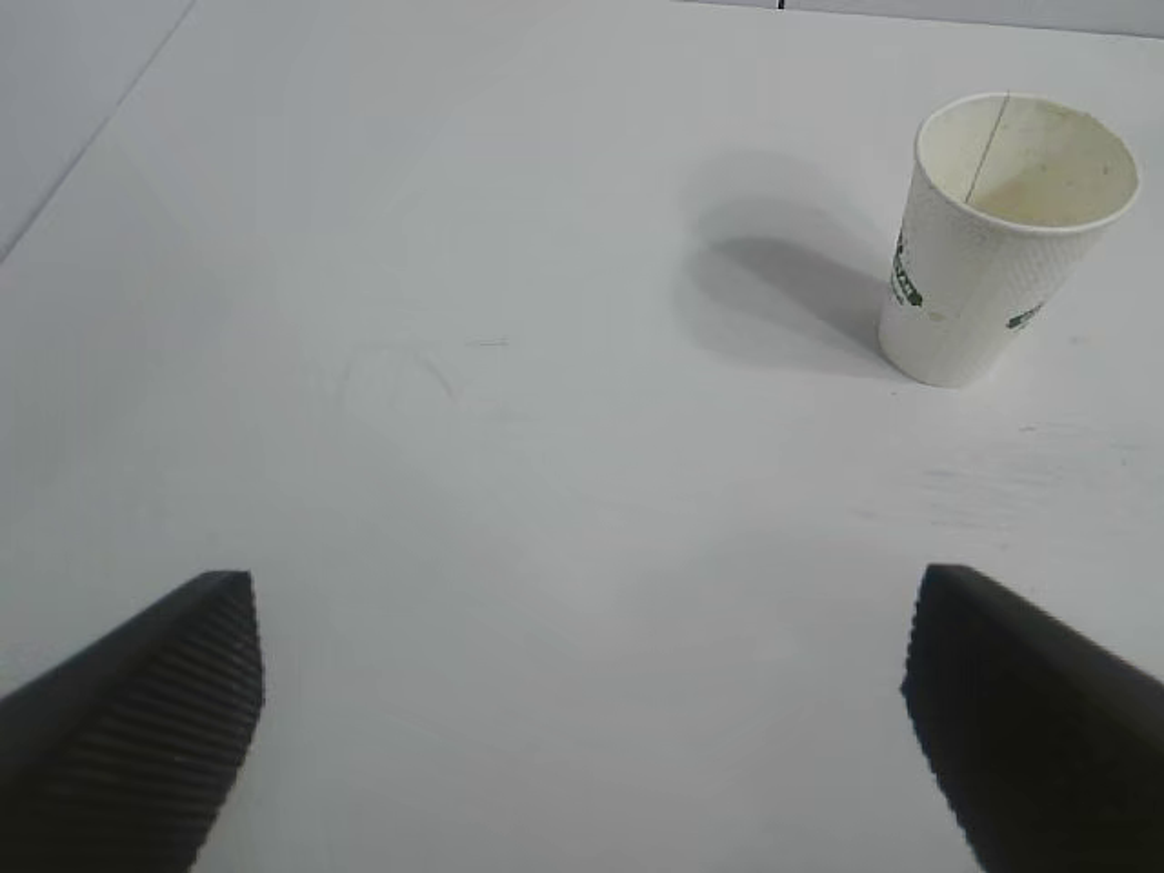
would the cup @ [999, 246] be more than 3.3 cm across yes
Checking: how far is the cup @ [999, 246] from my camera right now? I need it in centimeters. 36.7 cm
